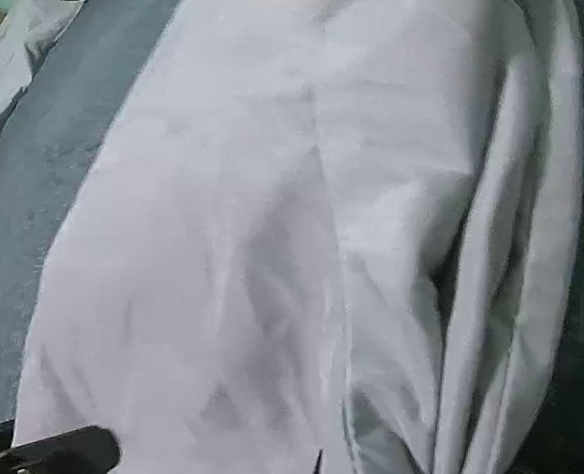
Pixel (x=367, y=215) has a depth from the camera of 11.1 cm.
Along the camera's viewing axis, pixel (x=38, y=124) is 74.4 cm out.
distance from pixel (x=440, y=2) to pixel (x=375, y=413) is roughly 10.2 cm
The depth of pixel (x=440, y=2) is 11.7 cm.
Looking at pixel (x=375, y=413) and pixel (x=69, y=133), the camera sits closer to pixel (x=375, y=413).
